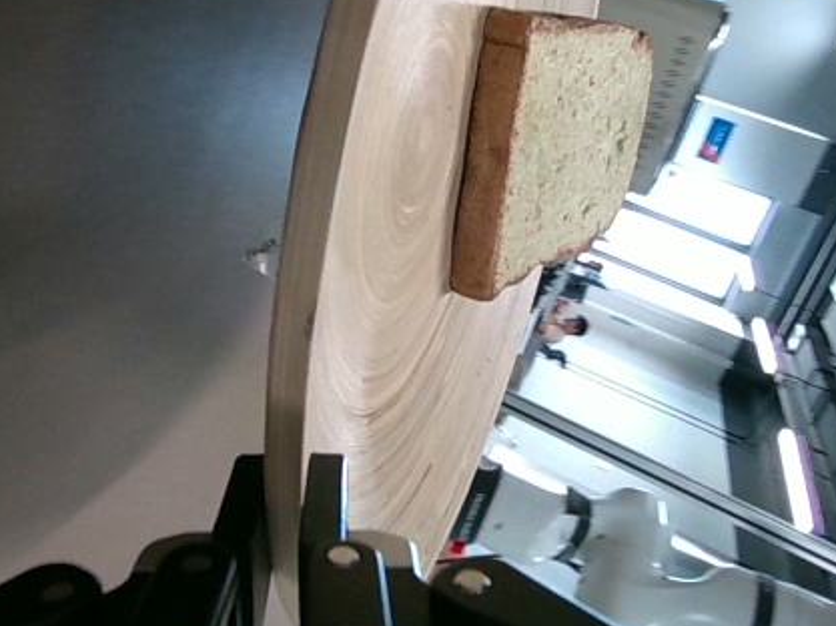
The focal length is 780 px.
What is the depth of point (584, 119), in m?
0.252
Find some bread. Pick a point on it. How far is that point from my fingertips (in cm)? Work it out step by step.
Where the fingertips would meet: at (290, 499), depth ≈ 16.4 cm
Bread: at (562, 81), depth ≈ 23.3 cm
Ahead = object depth − fingertip depth = 23.3 − 16.4 = 6.9 cm
Right of the fingertips ≈ 7.7 cm
Down from the fingertips ≈ -9.9 cm
Total distance = √(ahead² + right² + down²) = √(6.9² + 7.7² + (-9.9)²) = 14.3 cm
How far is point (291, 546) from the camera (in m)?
0.142
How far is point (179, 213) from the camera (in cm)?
27.0
